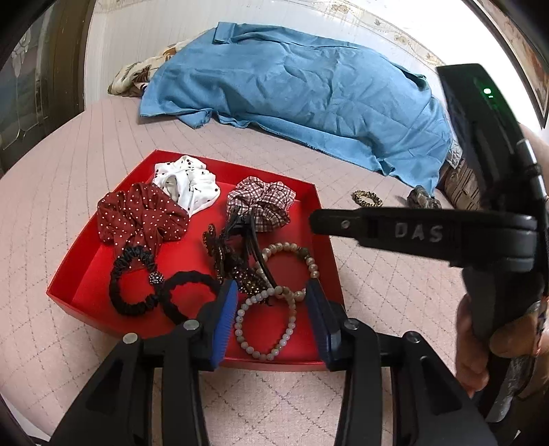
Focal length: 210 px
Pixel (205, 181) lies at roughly 9 in from the camera.
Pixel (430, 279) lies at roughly 11 in from the camera.
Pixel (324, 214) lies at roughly 6 in from the camera.
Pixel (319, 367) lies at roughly 5 in from the camera.
